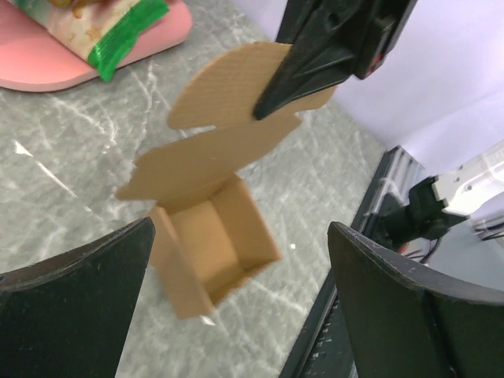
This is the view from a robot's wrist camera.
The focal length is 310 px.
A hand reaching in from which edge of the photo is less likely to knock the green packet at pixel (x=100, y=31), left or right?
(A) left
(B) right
(B) right
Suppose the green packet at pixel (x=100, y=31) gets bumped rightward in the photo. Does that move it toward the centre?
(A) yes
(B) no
(A) yes
